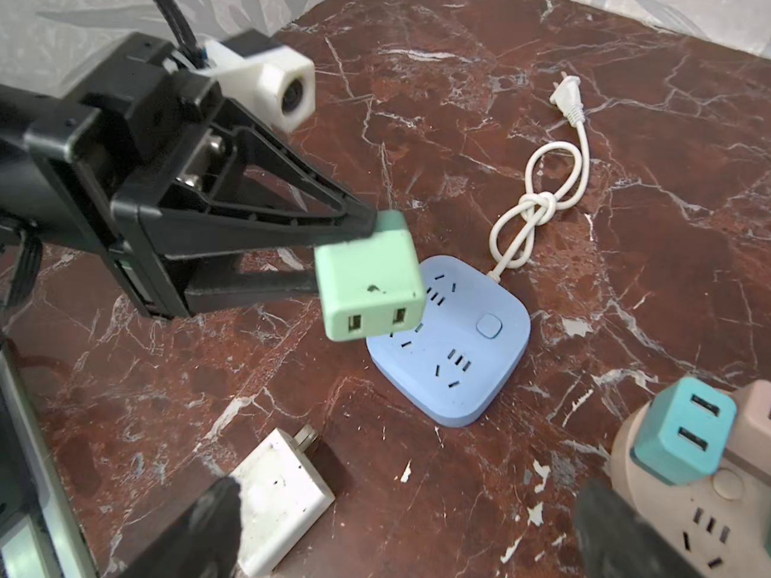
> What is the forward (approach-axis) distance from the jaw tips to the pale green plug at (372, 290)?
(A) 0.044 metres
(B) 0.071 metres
B
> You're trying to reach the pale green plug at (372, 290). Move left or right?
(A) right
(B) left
B
